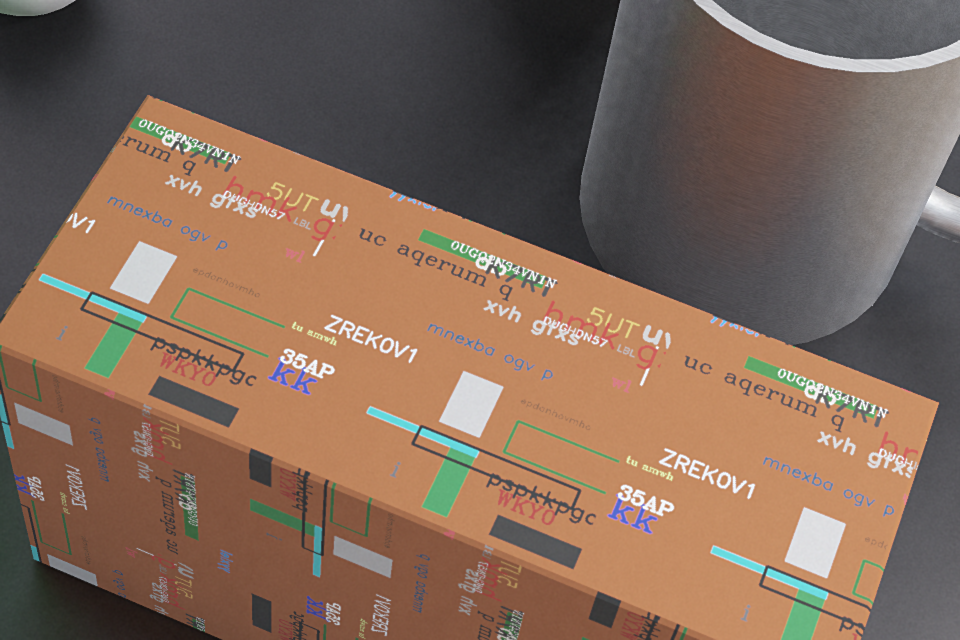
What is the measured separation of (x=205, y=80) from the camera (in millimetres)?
489

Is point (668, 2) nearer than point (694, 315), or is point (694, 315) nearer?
point (694, 315)

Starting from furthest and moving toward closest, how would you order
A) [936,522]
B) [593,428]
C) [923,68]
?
1. [936,522]
2. [923,68]
3. [593,428]

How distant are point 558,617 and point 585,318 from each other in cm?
5.4

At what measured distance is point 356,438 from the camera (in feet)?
1.12

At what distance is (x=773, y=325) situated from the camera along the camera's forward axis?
17.88 inches

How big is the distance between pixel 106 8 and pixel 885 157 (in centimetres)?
20.4

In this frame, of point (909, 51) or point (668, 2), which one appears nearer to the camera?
point (668, 2)

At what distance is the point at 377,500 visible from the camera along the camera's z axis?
335 mm

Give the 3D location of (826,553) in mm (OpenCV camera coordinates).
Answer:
(58, 39, 337)

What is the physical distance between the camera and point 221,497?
35.6 centimetres

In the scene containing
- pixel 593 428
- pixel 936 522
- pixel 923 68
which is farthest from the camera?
pixel 936 522

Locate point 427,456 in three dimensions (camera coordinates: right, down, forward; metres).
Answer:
(-0.009, 0.023, 0.340)

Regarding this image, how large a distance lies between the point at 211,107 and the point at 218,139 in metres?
0.12

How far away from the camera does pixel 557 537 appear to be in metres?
0.33

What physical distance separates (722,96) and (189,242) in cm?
11.1

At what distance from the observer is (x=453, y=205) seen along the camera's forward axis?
18.74 inches

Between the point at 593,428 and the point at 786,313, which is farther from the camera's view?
the point at 786,313

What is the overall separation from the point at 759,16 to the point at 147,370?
200mm

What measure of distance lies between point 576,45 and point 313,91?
0.224ft

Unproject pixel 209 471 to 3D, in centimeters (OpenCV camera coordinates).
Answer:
(-4.7, 2.6, 35.0)

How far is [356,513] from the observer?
0.34 metres

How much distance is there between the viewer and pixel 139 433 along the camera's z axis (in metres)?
0.35
